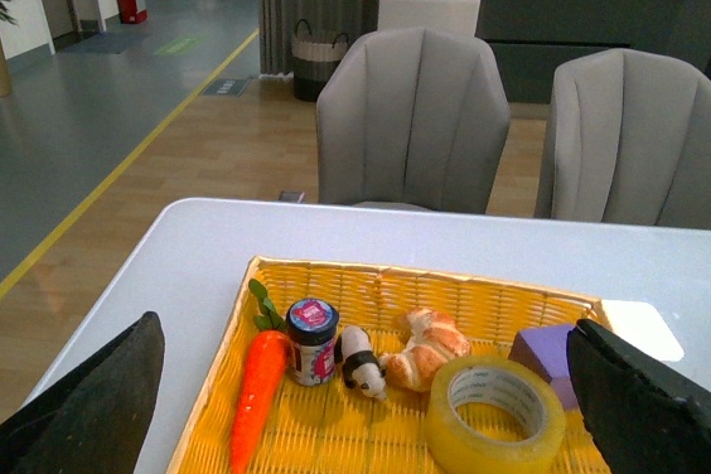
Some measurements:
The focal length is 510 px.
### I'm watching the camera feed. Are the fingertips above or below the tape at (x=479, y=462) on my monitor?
above

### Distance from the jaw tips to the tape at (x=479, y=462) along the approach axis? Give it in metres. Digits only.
0.172

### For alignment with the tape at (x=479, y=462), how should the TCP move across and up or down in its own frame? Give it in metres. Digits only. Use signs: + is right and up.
+0.122, -0.289

